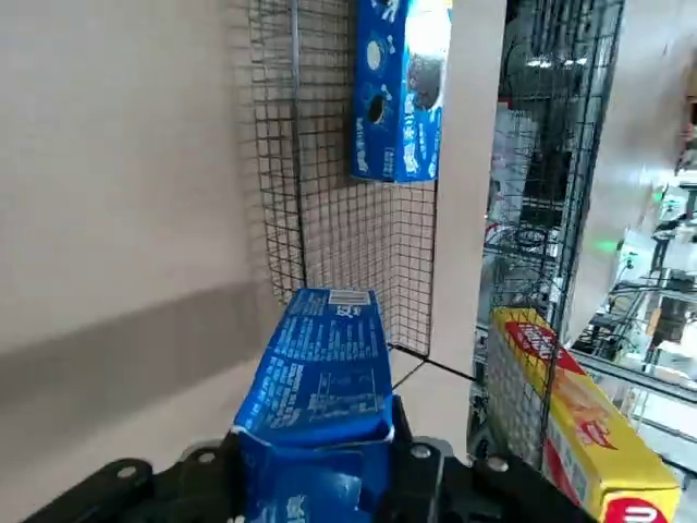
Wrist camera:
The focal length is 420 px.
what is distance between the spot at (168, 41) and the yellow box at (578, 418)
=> 12.8 inches
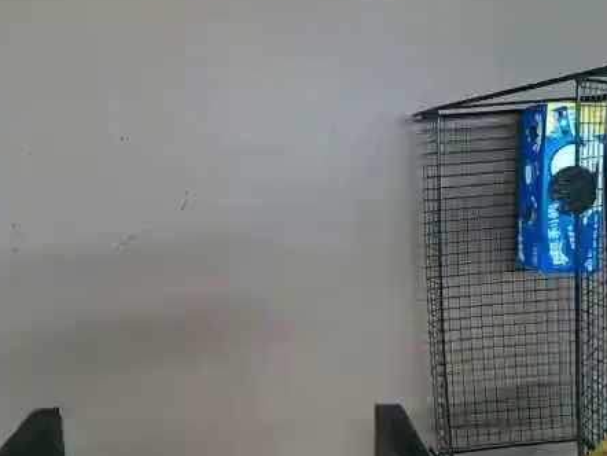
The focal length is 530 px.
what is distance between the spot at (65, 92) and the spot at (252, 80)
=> 8.0 inches
